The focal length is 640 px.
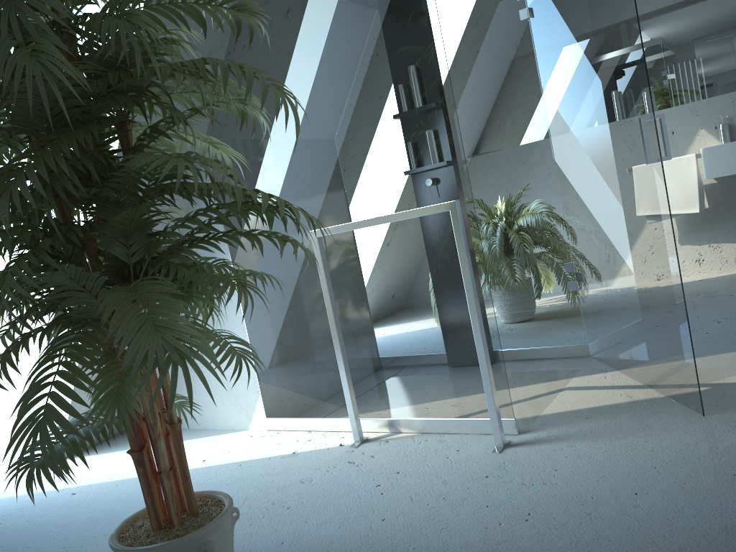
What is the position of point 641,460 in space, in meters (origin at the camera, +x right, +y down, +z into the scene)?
(0.81, 0.54, 1.88)

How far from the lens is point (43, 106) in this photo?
124cm

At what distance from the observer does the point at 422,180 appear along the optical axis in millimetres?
2304

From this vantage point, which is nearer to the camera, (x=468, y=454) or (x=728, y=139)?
(x=468, y=454)

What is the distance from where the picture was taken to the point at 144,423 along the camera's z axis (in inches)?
59.0

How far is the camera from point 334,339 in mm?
2490

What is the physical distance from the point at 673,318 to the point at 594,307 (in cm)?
74

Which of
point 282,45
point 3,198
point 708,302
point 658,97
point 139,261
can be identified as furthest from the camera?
point 658,97

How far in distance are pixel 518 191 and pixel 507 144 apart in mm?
237

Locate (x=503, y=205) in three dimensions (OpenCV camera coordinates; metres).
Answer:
(0.68, -0.36, 3.21)

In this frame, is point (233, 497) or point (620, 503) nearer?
point (620, 503)

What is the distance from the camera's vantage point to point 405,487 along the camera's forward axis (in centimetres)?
203

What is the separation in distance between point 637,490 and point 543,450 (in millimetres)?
415

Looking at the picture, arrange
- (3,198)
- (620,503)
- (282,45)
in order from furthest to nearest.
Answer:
1. (282,45)
2. (620,503)
3. (3,198)

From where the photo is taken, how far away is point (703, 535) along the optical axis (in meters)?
1.44

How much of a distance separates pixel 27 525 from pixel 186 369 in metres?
1.80

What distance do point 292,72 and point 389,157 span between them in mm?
554

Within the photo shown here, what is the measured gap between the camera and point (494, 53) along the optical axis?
10.2 ft

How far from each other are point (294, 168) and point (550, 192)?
1265mm

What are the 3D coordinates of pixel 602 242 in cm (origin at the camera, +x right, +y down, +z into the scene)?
(98, -14, 265)

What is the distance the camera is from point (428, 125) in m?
2.25

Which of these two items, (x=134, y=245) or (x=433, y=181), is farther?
(x=433, y=181)

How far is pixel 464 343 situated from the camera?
233 centimetres
